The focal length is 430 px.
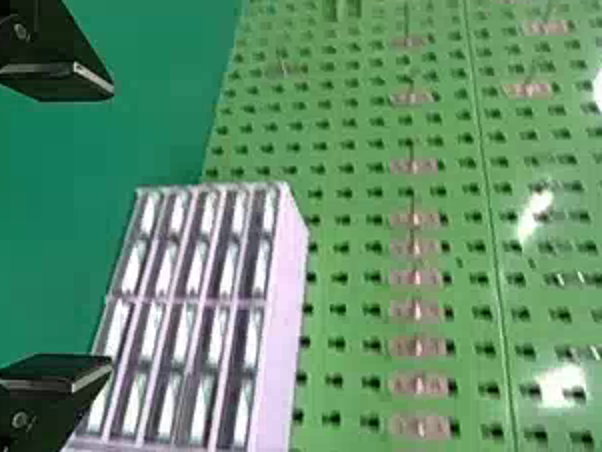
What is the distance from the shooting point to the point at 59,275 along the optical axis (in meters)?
0.473

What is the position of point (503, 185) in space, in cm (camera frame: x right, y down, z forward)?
(31.5, -6.4, 66.5)

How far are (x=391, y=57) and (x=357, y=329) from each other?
0.537 m

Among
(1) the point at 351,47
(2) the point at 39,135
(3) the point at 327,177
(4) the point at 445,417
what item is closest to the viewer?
(2) the point at 39,135

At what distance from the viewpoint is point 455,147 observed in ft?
2.347

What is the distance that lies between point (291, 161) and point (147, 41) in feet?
0.967

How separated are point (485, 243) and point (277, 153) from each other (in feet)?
1.265

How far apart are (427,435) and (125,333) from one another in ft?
1.279

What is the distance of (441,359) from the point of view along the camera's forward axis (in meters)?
0.569

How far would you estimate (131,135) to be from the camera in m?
0.600

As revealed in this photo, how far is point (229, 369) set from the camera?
472 millimetres

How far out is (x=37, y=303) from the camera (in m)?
0.444

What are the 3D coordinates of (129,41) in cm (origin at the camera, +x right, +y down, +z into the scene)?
(-23.6, -25.5, 59.5)

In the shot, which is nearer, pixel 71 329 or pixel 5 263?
pixel 5 263

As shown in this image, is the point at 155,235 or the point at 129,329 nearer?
the point at 129,329

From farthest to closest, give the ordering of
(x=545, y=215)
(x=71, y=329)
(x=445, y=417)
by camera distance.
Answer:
(x=545, y=215) > (x=445, y=417) > (x=71, y=329)

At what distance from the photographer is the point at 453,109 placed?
751 millimetres

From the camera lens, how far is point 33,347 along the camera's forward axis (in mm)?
440

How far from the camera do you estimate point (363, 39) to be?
0.881 m

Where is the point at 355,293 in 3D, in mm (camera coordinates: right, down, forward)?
(80, 99, 636)

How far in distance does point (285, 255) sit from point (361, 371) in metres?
0.190

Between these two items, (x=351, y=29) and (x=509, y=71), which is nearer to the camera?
(x=509, y=71)

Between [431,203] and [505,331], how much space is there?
0.218m
